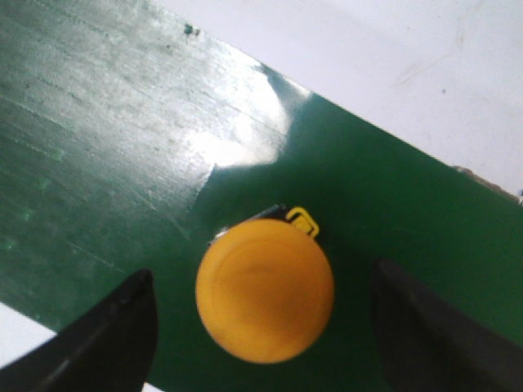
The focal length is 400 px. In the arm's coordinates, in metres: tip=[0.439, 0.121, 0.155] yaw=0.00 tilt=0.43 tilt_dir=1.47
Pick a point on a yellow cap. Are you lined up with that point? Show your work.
Yellow cap: pixel (265, 282)
Spot straight below the gripper: (269, 296)
Error right in the picture ≈ -0.001 m
Error up in the picture ≈ 0.005 m
Picture right, in the arm's axes = (cos(yaw), sin(yaw)) = (cos(0.00), sin(0.00)) = (1.000, 0.000)
Picture up, in the arm's axes = (-sin(yaw), cos(yaw)) = (0.000, 1.000)
Move = error right × picture right + error up × picture up = -0.001 × (1.000, 0.000) + 0.005 × (0.000, 1.000) = (-0.001, 0.005) m
Target = tip + move = (0.439, 0.121) + (-0.001, 0.005) = (0.438, 0.126) m
Distance to move = √((-0.001)² + 0.005²) = 0.005 m
Lined up (within 0.02 m)? 0.005 < 0.02, so yes
